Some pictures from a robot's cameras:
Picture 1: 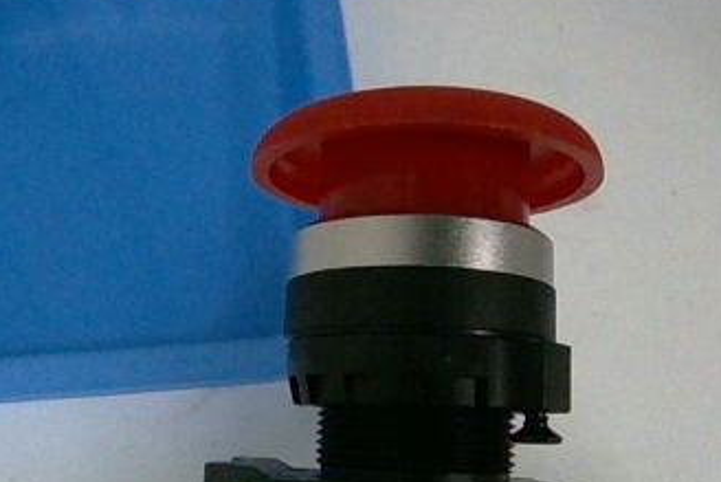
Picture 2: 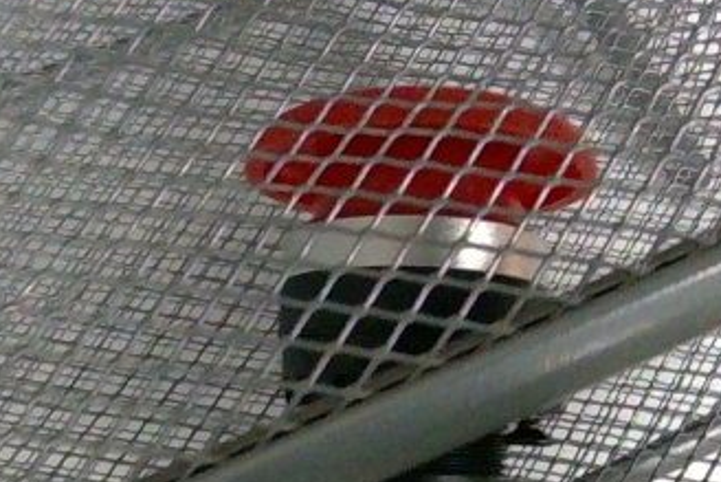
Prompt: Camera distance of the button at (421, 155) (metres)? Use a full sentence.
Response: The camera sees the button at (421, 155) at a depth of 0.087 metres.

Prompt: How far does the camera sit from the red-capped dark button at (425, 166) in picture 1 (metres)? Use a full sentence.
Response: Measured from the camera, the red-capped dark button at (425, 166) in picture 1 is 0.083 metres away.

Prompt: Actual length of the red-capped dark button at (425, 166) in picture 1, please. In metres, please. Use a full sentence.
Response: Lengthwise, the red-capped dark button at (425, 166) in picture 1 comes in at around 0.034 metres.

